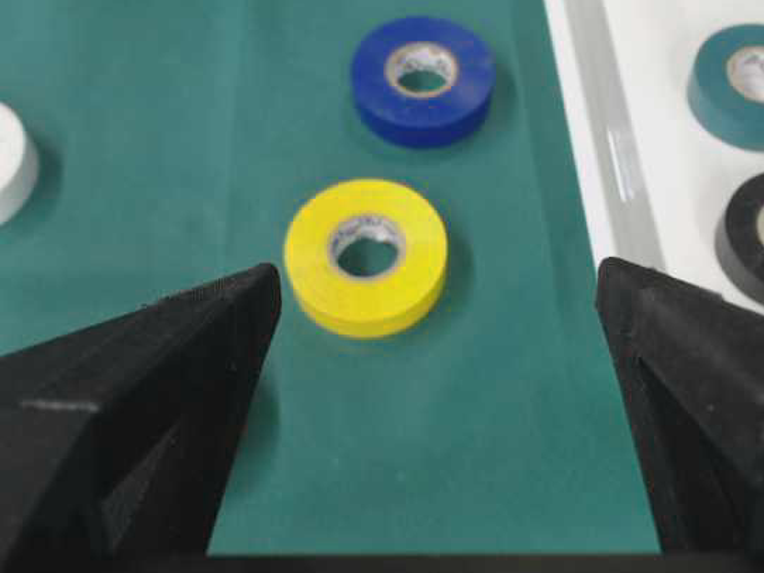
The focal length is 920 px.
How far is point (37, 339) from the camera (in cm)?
40.4
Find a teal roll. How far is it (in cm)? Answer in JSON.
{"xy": [759, 82], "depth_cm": 46.3}
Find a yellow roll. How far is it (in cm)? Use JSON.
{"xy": [384, 304], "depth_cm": 39.8}
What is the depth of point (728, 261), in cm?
41.5
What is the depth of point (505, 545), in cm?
36.3
